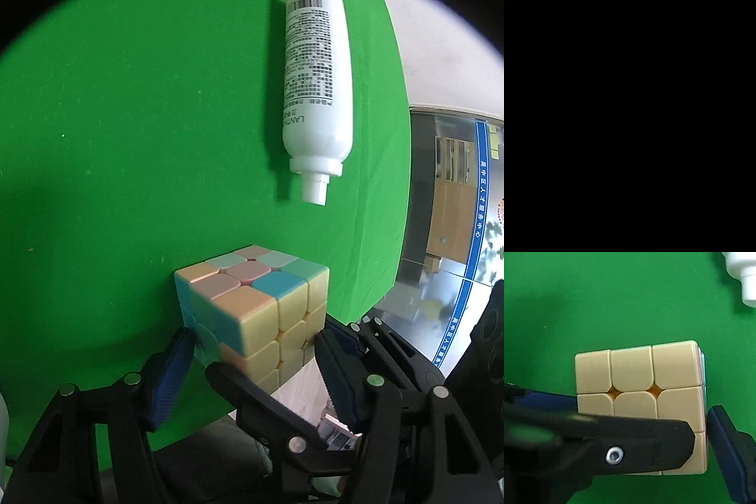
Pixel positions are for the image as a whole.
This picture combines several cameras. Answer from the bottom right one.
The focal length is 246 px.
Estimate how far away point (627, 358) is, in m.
0.115
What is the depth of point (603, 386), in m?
0.117
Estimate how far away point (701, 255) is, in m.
0.151
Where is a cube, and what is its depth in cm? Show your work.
Location: (642, 385)
Endpoints: (630, 348), (633, 391)
Size in the image = √((633 − 630)² + (391 − 348)²) = 43 px
Actual size ≈ 2.0 cm
Distance = focal length × actual size / size in the image = 246 × 2.0 / 43 = 11.4 cm
